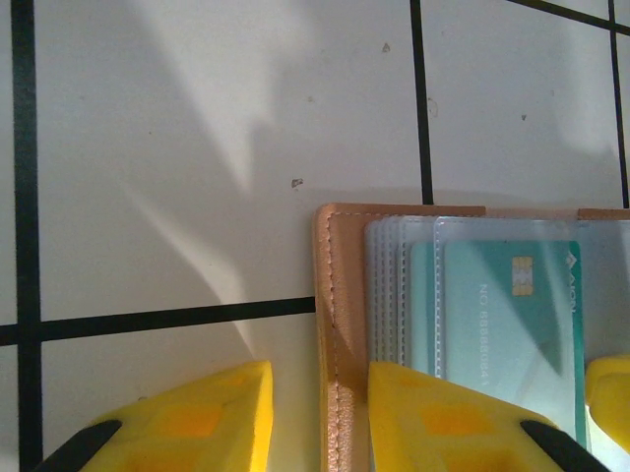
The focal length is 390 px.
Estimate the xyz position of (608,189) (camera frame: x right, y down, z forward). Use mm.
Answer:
(116, -19, 151)

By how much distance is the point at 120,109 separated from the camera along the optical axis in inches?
3.34

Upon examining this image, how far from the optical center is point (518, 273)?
10.8 centimetres

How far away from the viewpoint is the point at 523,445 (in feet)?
0.188

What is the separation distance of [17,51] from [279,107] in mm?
56

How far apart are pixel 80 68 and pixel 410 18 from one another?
92mm

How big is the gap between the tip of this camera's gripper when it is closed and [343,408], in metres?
0.011

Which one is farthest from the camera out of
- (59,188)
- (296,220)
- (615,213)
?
(615,213)

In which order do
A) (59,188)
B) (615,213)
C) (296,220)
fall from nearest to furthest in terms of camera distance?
(59,188) → (296,220) → (615,213)

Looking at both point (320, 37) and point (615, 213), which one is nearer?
point (320, 37)

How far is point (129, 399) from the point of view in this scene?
83mm

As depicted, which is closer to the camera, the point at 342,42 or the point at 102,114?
the point at 102,114

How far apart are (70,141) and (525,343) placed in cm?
12.4

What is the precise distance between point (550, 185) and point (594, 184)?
0.081 feet

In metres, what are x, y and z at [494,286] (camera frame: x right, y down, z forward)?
(0.049, 0.013, 0.104)

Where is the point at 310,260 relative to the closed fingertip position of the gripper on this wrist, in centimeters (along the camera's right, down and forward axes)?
(-0.2, -2.9, 0.7)

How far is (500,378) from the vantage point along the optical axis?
104 mm

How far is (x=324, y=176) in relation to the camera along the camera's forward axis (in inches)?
4.07

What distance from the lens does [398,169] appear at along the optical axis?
11.3cm

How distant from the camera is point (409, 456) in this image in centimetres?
5.8

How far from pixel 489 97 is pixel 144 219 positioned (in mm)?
114

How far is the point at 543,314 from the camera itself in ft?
0.364

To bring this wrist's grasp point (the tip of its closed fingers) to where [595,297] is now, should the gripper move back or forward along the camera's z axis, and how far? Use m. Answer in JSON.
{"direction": "forward", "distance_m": 0.041}

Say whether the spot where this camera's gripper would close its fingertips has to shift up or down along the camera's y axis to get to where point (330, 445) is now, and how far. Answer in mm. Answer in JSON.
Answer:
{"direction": "down", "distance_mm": 17}

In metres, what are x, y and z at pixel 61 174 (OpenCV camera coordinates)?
(-0.052, -0.013, 0.080)

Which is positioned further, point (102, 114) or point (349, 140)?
point (349, 140)

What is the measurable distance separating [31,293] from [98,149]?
0.106 ft
